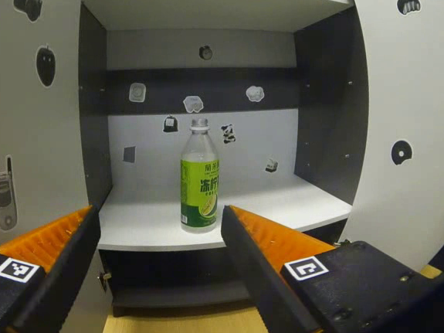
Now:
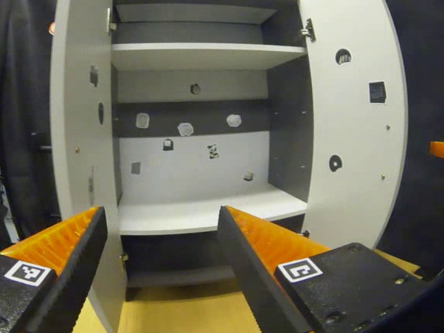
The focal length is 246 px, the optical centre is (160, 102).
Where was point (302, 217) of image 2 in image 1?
[342, 223]
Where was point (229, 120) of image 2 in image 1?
[249, 93]
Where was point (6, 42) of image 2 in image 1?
out of view
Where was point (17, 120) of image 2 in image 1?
out of view
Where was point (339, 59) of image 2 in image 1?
[403, 8]
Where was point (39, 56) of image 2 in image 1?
hidden
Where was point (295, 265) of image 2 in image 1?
on the gripper
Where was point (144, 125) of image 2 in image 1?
[139, 98]
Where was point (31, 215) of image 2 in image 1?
hidden
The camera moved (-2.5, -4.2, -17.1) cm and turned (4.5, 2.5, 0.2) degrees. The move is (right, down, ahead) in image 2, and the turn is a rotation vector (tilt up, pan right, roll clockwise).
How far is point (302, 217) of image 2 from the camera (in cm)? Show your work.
Same point in image 1: (342, 223)
Lens distortion: too large to triangulate
Estimated depth: about 49.6 cm
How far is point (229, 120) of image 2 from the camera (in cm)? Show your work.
Same point in image 1: (249, 93)
Lens distortion: small
Without the rotation = (249, 93) rotated by (-4.5, -2.5, -0.2) degrees = (237, 112)
Disparity in x = 237 - 229 = 8 px, too small to triangulate
Estimated depth: about 76.0 cm
